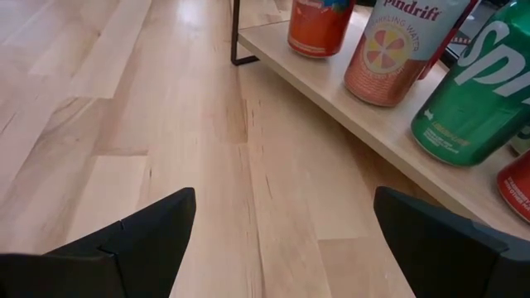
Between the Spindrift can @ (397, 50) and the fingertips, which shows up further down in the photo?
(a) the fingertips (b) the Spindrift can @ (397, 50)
a

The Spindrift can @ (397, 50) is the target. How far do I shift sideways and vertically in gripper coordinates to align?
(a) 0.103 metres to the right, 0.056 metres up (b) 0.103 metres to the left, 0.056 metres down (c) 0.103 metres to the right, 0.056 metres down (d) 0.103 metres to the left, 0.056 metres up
a

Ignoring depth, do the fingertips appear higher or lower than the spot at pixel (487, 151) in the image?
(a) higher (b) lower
b

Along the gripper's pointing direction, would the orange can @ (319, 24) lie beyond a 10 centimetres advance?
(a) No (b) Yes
b

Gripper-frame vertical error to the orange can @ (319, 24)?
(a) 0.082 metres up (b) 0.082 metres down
a

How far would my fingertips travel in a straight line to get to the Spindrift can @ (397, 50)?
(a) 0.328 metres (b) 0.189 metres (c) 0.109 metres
b

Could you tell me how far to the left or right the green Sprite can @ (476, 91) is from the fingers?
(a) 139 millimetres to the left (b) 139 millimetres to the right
b

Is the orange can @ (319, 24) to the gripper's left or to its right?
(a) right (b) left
a

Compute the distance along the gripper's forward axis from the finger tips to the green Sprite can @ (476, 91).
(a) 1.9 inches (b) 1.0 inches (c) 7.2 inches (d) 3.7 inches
d

